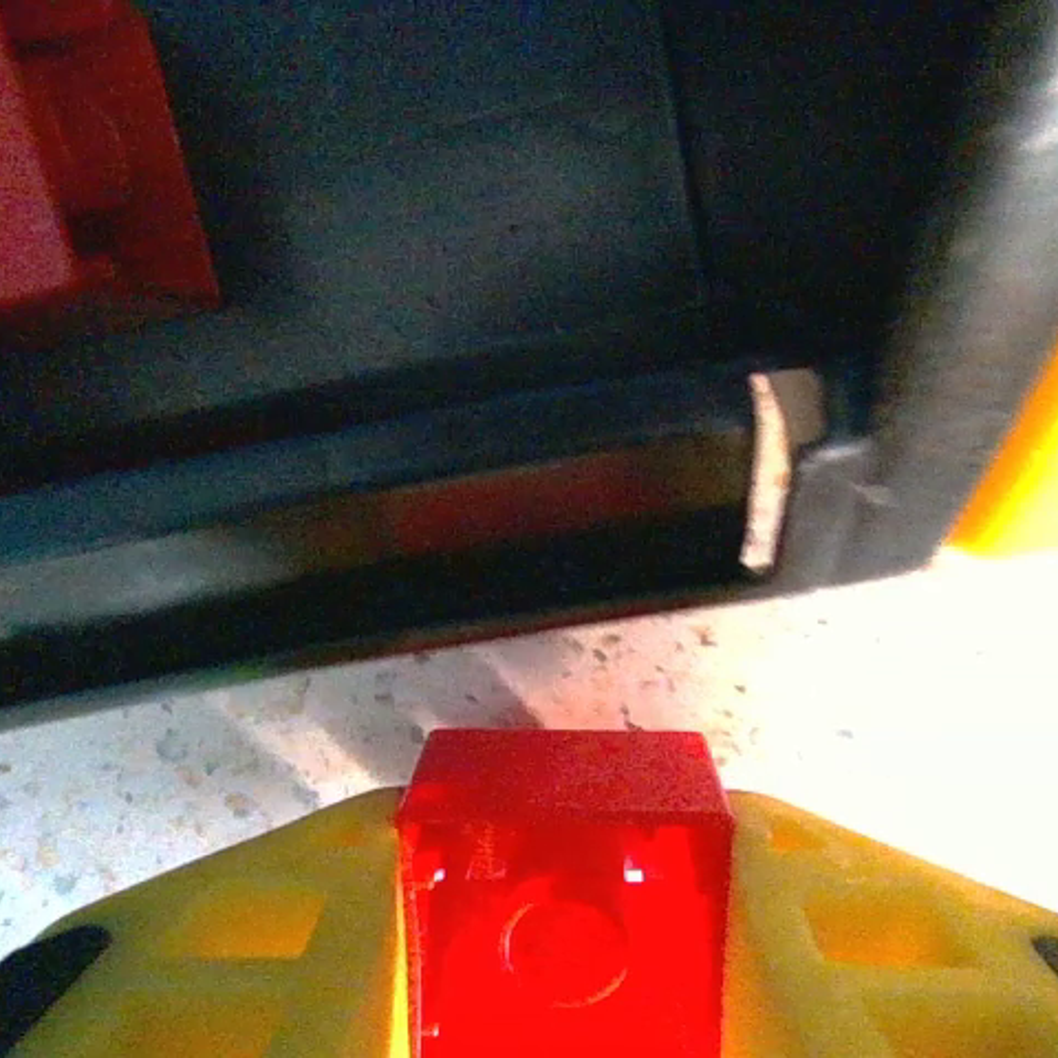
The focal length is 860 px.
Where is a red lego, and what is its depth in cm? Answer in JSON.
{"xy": [565, 937], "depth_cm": 8.0}
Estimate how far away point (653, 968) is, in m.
0.08
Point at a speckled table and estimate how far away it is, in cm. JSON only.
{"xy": [995, 706], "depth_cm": 10.7}
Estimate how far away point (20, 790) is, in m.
0.11
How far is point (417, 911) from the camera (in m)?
0.07
